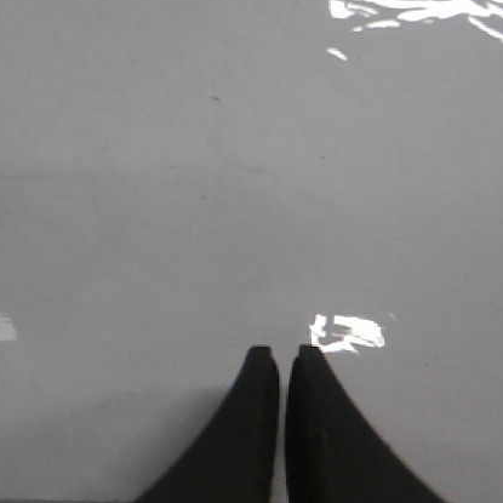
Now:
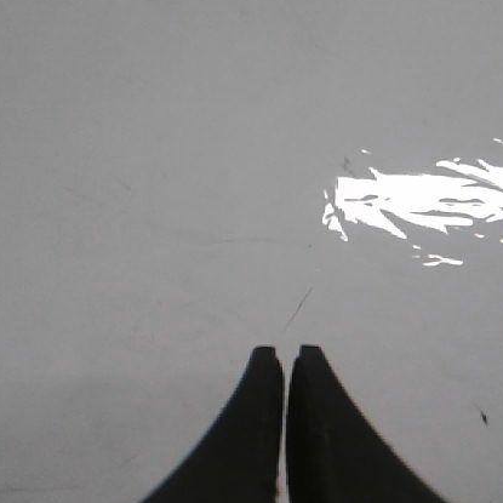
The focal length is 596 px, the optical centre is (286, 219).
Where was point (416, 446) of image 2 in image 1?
[445, 143]
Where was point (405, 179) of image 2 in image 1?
out of view
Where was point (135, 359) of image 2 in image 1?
[102, 28]
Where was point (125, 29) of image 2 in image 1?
out of view
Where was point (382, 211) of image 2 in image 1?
out of view
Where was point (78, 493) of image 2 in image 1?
[42, 177]
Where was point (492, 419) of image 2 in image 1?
out of view
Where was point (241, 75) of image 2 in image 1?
out of view
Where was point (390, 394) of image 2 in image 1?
[421, 83]
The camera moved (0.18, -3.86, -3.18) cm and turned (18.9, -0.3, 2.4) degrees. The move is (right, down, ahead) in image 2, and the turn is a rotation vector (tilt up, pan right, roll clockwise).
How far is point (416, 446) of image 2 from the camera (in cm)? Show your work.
Match in image 1: (445, 143)
Lens distortion: small
Corrected for the turn = (445, 143) rotated by (-18.9, 0.3, -2.4) degrees = (451, 335)
Shift in y = 335 - 446 = -111 px
Pixels from centre = 335 - 219 = 116 px
Depth = (focal length * move down - pixels from centre * move ahead) / shift = (596 * (-3.86) - 116 * (-3.18)) / (-111) = (-2300.56 - (-368.88)) / (-111) = -1931.68 / (-111) = 17.4 cm
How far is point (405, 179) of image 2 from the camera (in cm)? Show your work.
Match in image 1: out of view, so can't triangulate
Depth ~ 21.3 cm
